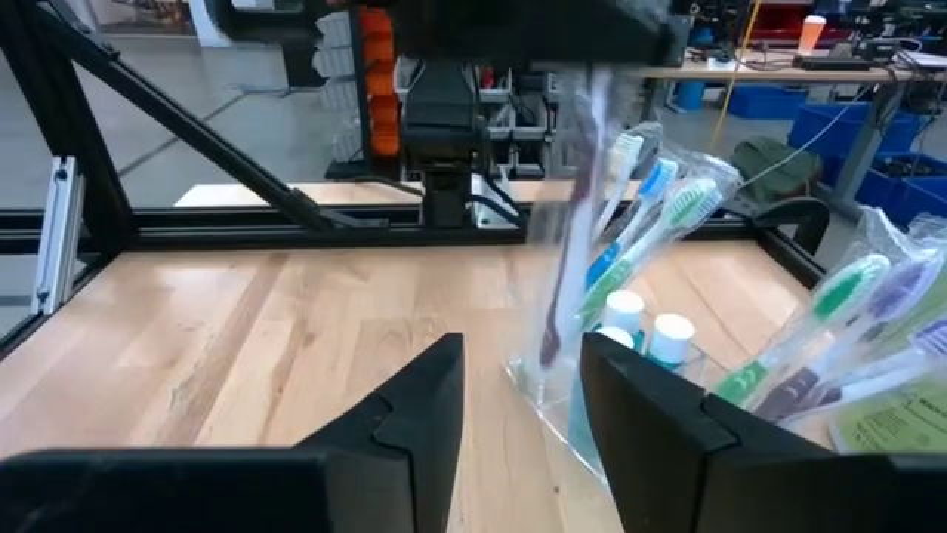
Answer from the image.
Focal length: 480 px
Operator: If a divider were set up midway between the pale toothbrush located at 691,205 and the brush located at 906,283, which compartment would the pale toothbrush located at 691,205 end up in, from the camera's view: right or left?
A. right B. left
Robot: B.
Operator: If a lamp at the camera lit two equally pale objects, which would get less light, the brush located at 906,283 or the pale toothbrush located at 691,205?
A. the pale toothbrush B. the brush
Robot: A.
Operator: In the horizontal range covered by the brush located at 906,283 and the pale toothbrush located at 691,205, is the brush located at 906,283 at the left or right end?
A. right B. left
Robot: A.
